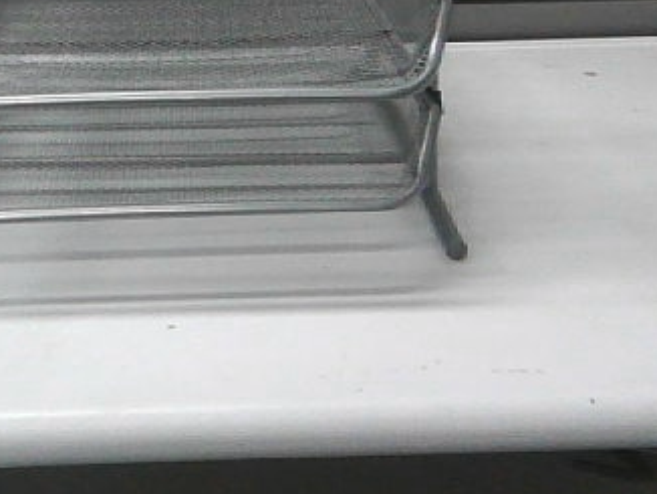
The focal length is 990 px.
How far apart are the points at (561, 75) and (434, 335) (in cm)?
39.3
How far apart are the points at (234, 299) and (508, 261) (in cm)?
14.2
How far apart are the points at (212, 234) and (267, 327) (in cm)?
9.6
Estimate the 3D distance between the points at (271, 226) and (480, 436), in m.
0.179
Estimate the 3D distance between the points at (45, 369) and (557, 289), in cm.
24.5
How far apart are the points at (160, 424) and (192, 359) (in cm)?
4.2
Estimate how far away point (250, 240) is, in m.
0.524
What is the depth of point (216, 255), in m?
0.512
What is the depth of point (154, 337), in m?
0.441
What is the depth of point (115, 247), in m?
0.520
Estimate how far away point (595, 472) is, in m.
0.589
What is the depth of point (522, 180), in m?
0.586
